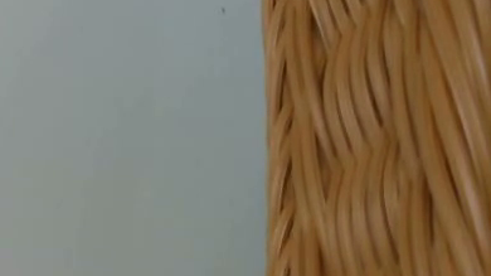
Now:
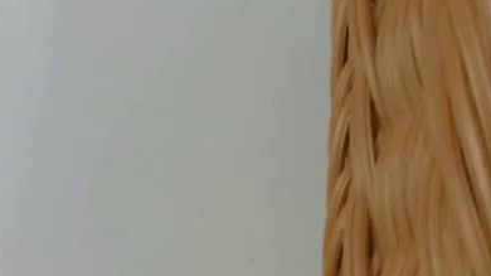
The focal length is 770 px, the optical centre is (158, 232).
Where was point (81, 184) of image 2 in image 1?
out of view
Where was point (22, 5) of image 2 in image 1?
out of view
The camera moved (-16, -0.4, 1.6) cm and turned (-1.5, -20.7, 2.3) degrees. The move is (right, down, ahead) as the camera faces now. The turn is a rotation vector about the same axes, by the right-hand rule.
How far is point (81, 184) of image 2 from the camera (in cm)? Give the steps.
Match in image 1: out of view, so can't triangulate
Depth by eye ≈ 19.8 cm
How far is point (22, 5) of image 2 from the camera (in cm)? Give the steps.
Match in image 1: out of view, so can't triangulate
Depth by eye ≈ 20.0 cm
